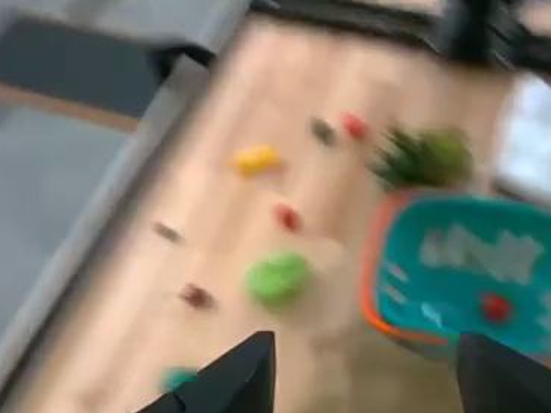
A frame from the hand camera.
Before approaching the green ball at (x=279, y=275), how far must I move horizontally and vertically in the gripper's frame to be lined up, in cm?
The alignment correction needed for the green ball at (x=279, y=275) in the end effector's frame is 6.9 centimeters left and 13.1 centimeters down.

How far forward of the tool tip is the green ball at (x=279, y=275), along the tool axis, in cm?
40.8 centimeters in the pointing direction.

